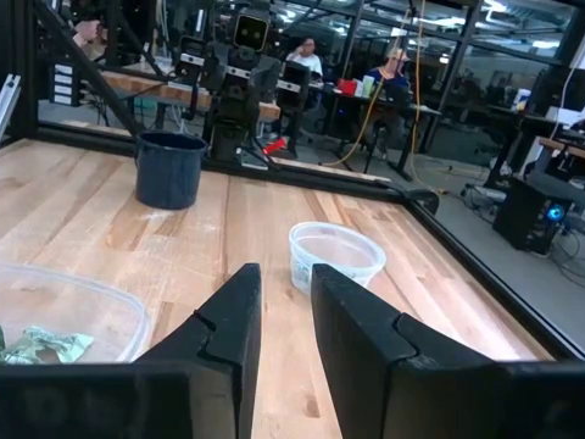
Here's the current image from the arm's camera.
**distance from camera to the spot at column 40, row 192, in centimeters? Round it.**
The spot at column 40, row 192 sits about 49 cm away.

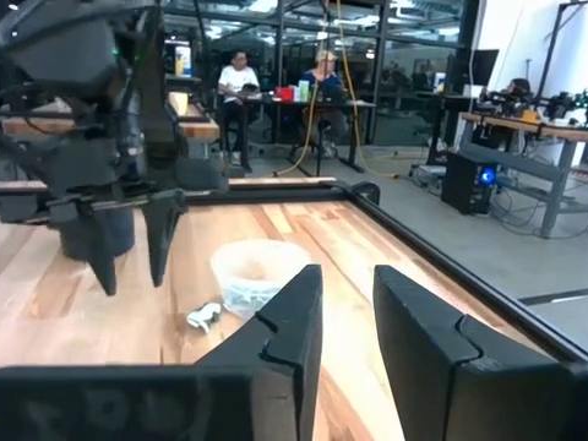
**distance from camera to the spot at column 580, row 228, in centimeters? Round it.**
The spot at column 580, row 228 sits about 303 cm away.

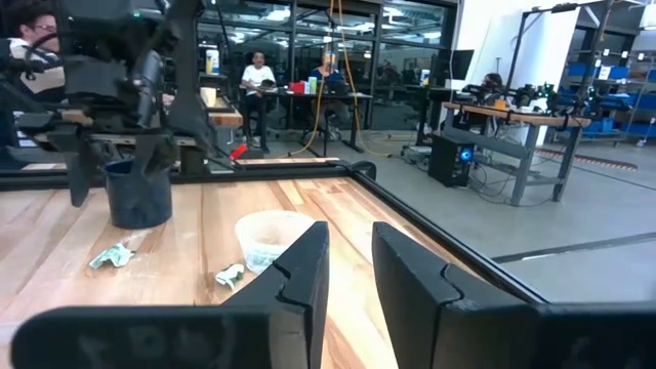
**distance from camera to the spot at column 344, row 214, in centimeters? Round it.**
The spot at column 344, row 214 sits about 61 cm away.

